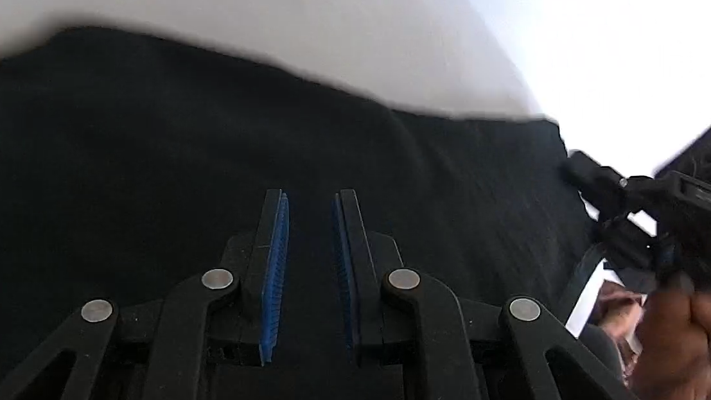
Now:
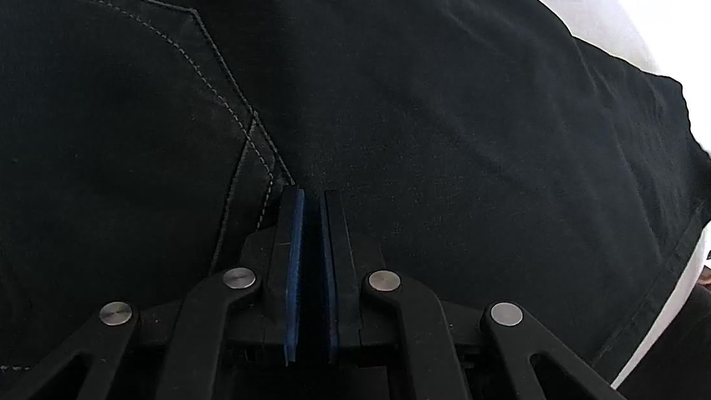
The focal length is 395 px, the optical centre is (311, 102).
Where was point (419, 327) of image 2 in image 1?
on the gripper
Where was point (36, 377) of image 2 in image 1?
on the gripper
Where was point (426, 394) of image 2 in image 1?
on the gripper
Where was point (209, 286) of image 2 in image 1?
on the gripper
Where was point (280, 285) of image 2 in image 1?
on the gripper
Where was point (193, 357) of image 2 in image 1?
on the gripper
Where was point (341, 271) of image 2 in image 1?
on the gripper
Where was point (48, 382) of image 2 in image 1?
on the gripper
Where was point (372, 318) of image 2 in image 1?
on the gripper
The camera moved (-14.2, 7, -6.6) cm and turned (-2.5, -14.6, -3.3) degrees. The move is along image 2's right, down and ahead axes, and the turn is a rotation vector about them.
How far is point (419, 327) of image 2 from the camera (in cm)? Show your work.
In image 1: it moves with the camera, so can't triangulate
Estimated depth ≈ 6.1 cm
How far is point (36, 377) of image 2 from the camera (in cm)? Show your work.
In image 1: it moves with the camera, so can't triangulate
Estimated depth ≈ 4.2 cm
